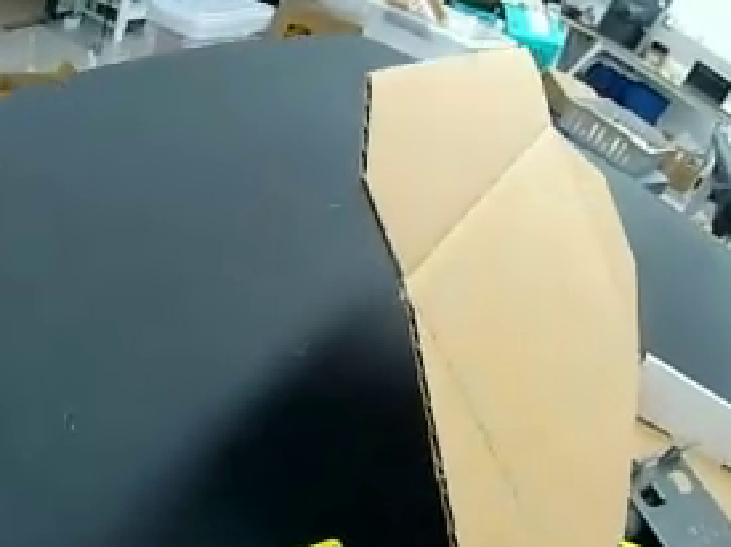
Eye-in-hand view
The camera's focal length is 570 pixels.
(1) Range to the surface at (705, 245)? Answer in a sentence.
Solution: The distance between the camera and the surface at (705, 245) comes out to 0.61m.
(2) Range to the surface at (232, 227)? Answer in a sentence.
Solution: The distance between the camera and the surface at (232, 227) comes out to 0.32m.
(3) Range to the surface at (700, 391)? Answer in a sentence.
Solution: The distance between the camera and the surface at (700, 391) comes out to 0.27m.
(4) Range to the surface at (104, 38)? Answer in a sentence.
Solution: The distance between the camera and the surface at (104, 38) comes out to 2.59m.
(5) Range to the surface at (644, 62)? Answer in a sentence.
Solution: The distance between the camera and the surface at (644, 62) comes out to 3.83m.
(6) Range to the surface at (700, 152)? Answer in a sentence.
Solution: The distance between the camera and the surface at (700, 152) comes out to 3.92m.
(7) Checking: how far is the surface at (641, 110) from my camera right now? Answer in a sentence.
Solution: Relative to the camera, the surface at (641, 110) sits at a depth of 4.03m.
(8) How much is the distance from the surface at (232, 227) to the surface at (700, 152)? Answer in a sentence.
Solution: Measured in 3D, the distance from the surface at (232, 227) to the surface at (700, 152) is 4.63m.
